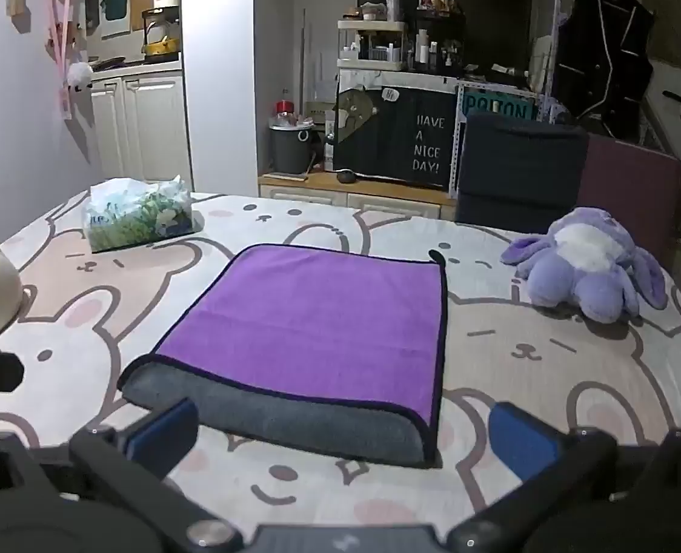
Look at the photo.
<question>distance camera the point at (161, 240)
Use a full sentence.</question>
<answer>The range from the camera to the point at (161, 240) is 27.1 inches.</answer>
<question>distance from the point at (145, 52) to the point at (161, 240)? Use a full sentence.</question>
<answer>In the real scene, the point at (145, 52) and the point at (161, 240) are separated by 87.5 inches, point to point.</answer>
<question>Please report the distance between the lens and the point at (33, 183). Use a full sentence.</question>
<answer>The depth of the point at (33, 183) is 41.3 inches.</answer>
<question>Which is farther away in this picture, the point at (307, 398) or the point at (530, 298)? Use a full sentence.</question>
<answer>Of the point at (307, 398) and the point at (530, 298), the more remote from the camera is the point at (530, 298).</answer>
